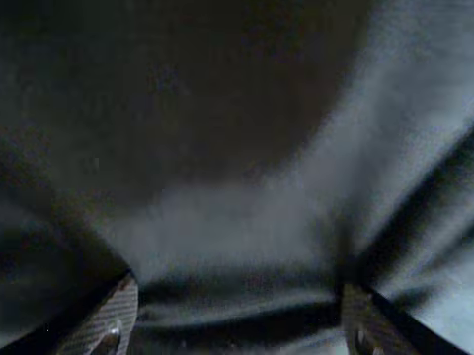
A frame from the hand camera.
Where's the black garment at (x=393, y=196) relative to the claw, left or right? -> right
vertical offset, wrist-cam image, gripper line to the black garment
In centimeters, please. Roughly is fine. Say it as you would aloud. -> three centimetres up
